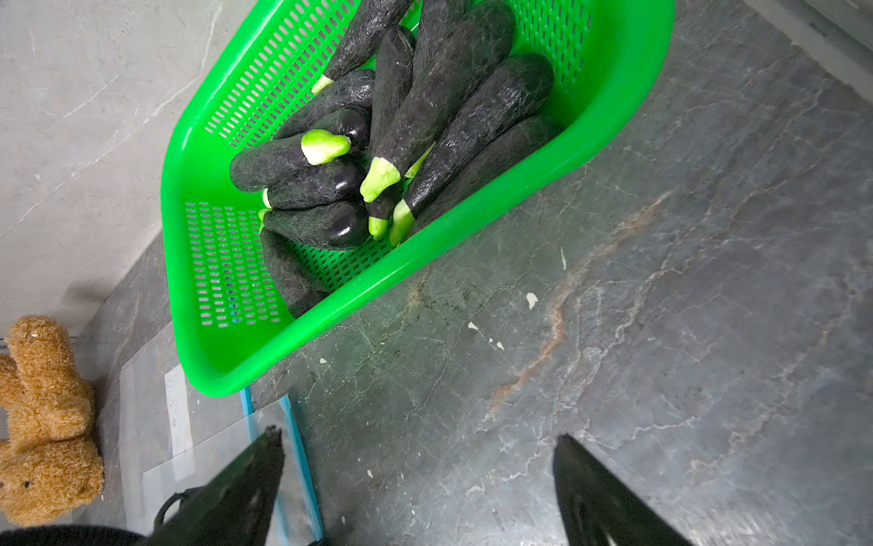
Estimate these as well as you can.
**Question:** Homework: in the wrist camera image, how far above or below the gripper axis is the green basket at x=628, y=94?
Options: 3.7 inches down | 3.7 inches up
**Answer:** 3.7 inches up

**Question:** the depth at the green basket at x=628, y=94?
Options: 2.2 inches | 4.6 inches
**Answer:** 4.6 inches

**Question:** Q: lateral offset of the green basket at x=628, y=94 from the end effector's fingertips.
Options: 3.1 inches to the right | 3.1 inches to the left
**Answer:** 3.1 inches to the right

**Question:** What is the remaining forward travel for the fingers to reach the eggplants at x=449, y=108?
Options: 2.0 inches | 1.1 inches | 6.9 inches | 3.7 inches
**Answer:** 6.9 inches

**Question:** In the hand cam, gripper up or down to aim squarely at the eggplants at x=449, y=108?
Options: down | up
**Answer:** up

